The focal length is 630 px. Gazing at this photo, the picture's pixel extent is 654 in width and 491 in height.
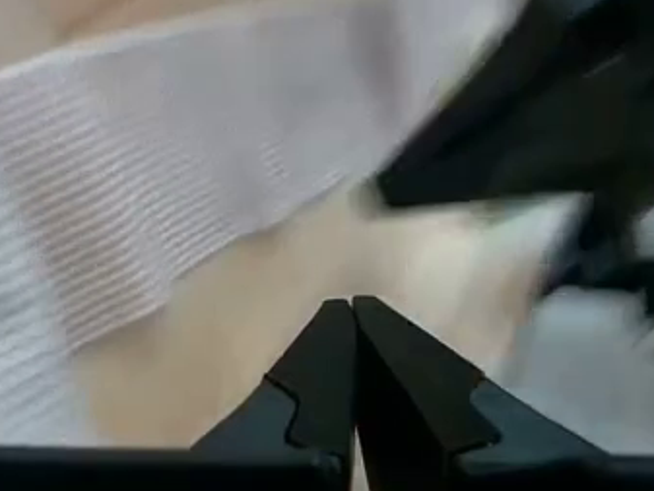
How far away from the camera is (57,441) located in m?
0.17

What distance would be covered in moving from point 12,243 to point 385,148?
0.617 ft

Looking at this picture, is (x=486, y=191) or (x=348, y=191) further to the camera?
(x=348, y=191)

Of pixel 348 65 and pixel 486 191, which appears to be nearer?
pixel 486 191

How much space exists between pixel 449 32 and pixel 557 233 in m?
0.24

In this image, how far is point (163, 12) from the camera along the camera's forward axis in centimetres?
19.1

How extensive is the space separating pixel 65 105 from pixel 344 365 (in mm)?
126

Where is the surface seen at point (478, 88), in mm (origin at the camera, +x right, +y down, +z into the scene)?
(41, -43, 173)

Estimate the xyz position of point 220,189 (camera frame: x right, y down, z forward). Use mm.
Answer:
(-37, -19, 214)

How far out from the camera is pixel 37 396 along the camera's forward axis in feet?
0.54

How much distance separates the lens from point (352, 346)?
0.09 meters

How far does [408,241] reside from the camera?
0.33 m

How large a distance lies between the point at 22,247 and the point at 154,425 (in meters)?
0.07

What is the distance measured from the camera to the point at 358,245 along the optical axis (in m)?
0.29

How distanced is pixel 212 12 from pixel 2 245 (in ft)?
0.35

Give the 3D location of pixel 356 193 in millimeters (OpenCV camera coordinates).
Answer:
(13, -24, 283)

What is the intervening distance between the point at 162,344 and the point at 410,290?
0.533 feet

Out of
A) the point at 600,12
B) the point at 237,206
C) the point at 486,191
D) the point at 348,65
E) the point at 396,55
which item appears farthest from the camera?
the point at 396,55

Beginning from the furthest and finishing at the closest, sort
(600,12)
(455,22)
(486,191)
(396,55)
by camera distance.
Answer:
(455,22)
(396,55)
(486,191)
(600,12)

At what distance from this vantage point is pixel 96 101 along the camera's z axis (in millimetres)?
173

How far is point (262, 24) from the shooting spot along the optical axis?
0.749 feet

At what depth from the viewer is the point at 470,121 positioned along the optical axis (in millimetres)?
174

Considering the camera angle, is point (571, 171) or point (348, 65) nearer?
point (571, 171)
